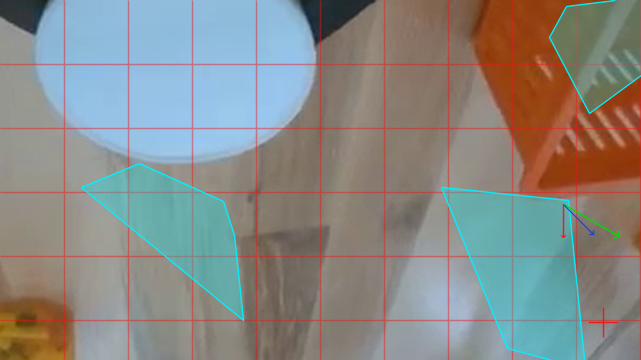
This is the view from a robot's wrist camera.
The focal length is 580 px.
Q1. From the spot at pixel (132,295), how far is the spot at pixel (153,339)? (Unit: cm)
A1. around 4.0 cm

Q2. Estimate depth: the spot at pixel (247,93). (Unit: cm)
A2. around 9.9 cm

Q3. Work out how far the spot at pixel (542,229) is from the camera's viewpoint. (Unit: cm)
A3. around 30.2 cm

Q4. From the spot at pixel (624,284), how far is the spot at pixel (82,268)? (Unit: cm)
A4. around 31.6 cm

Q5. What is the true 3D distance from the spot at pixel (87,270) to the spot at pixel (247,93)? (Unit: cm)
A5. around 16.0 cm

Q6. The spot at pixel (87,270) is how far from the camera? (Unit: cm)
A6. around 22.6 cm

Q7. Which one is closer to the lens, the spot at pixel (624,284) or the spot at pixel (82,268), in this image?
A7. the spot at pixel (82,268)

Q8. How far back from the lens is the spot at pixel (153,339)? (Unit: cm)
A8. around 27.6 cm

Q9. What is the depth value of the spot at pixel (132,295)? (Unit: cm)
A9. around 24.6 cm

